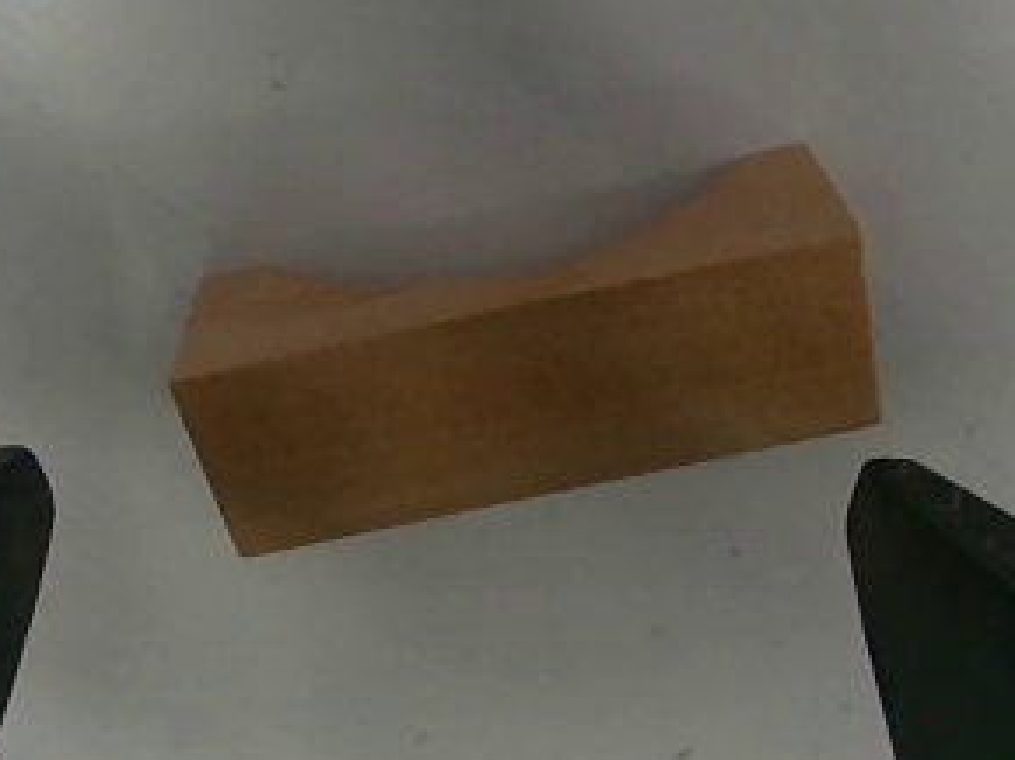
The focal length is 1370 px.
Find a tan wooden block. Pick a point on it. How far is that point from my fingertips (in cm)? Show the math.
Where the fingertips would meet: at (446, 482), depth ≈ 14.9 cm
Tan wooden block: at (708, 337), depth ≈ 14.4 cm
Ahead = object depth - fingertip depth = 14.4 - 14.9 = -0.5 cm
Right of the fingertips ≈ 2.8 cm
Down from the fingertips ≈ -1.6 cm
Distance = sqrt(ahead^2 + right^2 + down^2) = sqrt((-0.5)^2 + 2.8^2 + (-1.6)^2) = 3.3 cm
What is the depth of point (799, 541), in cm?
18.9
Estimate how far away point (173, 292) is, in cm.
16.7
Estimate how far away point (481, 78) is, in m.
0.156
